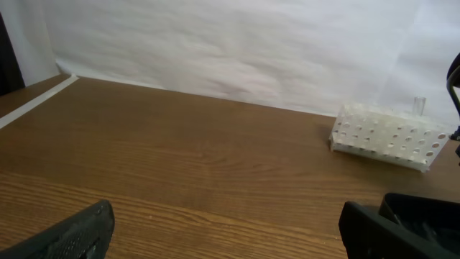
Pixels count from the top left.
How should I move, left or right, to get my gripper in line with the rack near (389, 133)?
Right

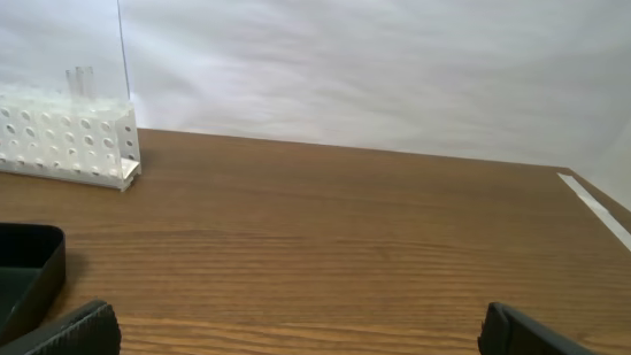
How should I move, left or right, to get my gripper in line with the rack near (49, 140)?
Left

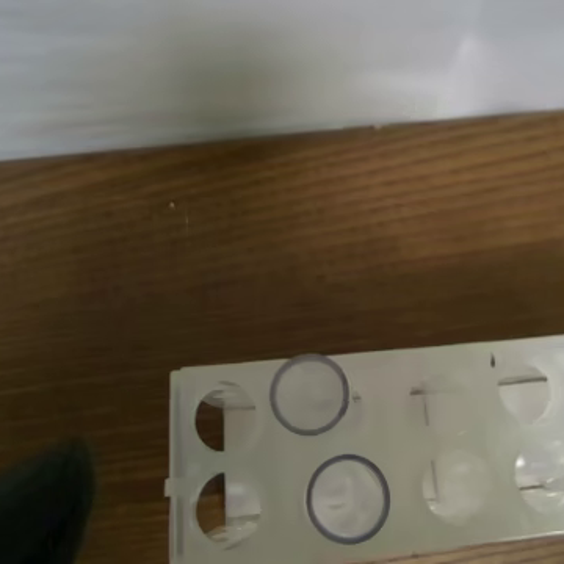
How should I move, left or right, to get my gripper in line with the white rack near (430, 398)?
Right

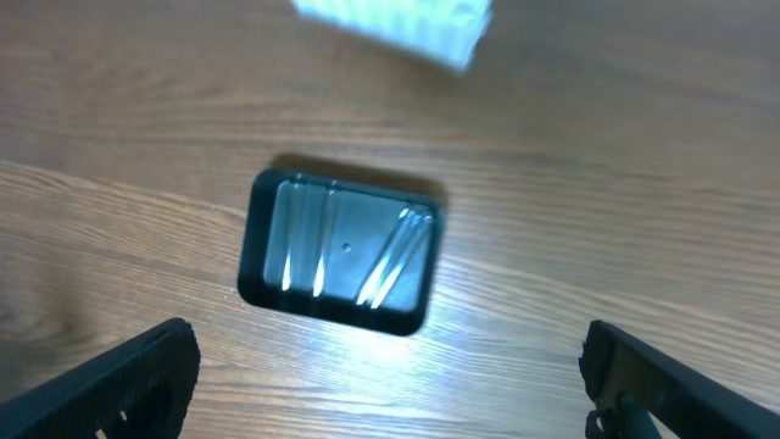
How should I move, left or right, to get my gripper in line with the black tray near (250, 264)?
Left

